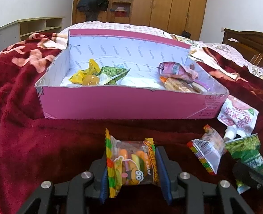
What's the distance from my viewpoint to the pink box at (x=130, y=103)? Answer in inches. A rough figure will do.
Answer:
6 inches
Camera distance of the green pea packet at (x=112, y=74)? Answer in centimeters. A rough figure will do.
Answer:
20 centimeters
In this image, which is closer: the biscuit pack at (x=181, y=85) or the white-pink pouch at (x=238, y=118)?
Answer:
the white-pink pouch
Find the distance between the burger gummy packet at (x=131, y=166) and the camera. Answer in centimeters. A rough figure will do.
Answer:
10 centimeters
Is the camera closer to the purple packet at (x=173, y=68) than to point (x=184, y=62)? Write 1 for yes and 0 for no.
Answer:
1
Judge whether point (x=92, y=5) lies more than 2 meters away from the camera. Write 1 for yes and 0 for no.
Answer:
1
